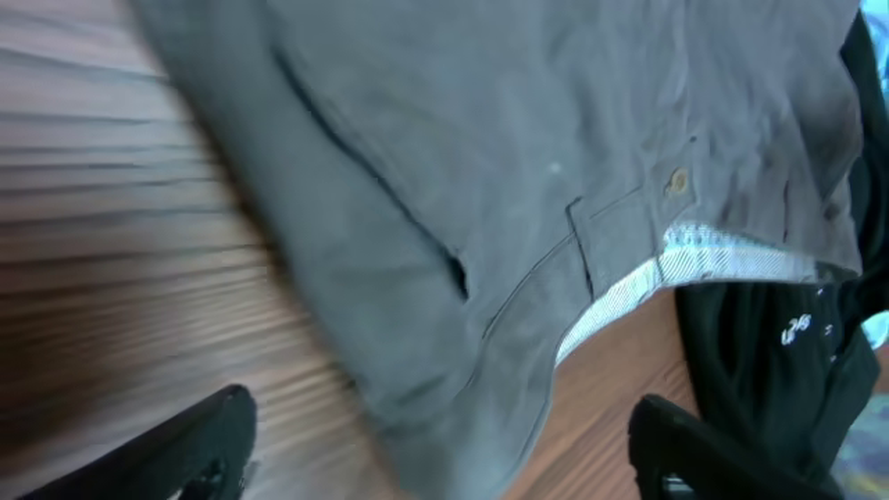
Q: how much do we translate the arm in the plane perpendicular to the gripper's axis to target the shorts at x=459, y=181
A: right: 0.5cm and up: 2.3cm
Q: How deep is the shorts at x=459, y=181 relative to the fingertips, in the gripper's pointing direction?
A: about 8.7cm
